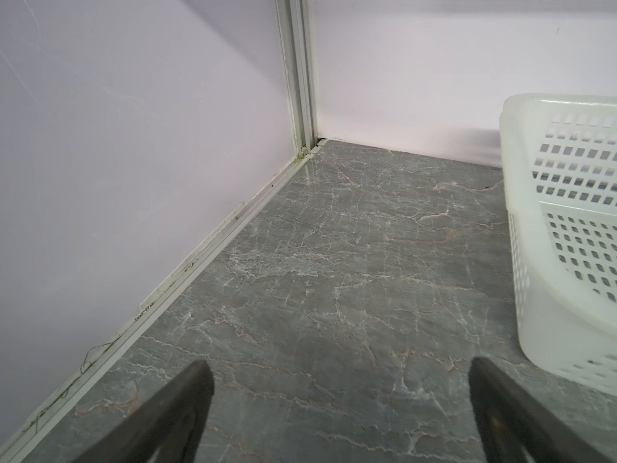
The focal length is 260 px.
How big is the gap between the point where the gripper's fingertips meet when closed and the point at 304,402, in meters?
0.10

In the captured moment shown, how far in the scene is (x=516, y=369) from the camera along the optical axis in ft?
0.56

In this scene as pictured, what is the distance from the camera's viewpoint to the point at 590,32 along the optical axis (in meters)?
0.25

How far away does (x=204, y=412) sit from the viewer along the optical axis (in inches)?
3.84

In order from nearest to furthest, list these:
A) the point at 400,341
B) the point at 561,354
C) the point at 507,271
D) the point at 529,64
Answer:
the point at 561,354, the point at 400,341, the point at 507,271, the point at 529,64

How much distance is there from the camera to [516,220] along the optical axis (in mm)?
130

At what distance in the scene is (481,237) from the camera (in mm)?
256

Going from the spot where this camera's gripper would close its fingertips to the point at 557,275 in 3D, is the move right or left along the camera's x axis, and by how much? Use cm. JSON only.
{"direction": "right", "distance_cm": 9.9}

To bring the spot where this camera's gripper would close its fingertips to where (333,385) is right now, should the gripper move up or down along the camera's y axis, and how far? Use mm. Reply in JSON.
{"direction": "down", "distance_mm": 51}

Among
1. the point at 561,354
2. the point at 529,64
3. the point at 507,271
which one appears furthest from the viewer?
the point at 529,64

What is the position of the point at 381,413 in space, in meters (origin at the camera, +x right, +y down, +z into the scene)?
(0.048, 0.111, 0.167)

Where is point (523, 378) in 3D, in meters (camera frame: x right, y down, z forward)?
(0.149, 0.095, 0.166)

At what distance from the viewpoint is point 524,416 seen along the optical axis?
6.3 cm

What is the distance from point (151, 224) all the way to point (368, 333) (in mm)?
245

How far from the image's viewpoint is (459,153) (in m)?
0.39

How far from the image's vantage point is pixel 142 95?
25.3cm

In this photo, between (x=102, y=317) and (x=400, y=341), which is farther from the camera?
(x=102, y=317)

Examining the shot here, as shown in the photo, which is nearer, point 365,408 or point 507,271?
point 365,408

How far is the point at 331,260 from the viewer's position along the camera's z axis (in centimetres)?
26.4

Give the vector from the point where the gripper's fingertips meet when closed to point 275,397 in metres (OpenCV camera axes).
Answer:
(-0.031, 0.057, 0.090)

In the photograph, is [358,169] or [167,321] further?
[358,169]

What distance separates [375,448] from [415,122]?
0.40 metres

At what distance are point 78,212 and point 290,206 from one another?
0.20 meters

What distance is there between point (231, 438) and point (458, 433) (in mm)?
142

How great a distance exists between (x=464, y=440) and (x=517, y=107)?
10.49 inches

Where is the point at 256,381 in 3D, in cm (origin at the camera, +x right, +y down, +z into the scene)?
(-3.6, 10.1, 19.3)

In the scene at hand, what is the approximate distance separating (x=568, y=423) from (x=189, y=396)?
0.22 m
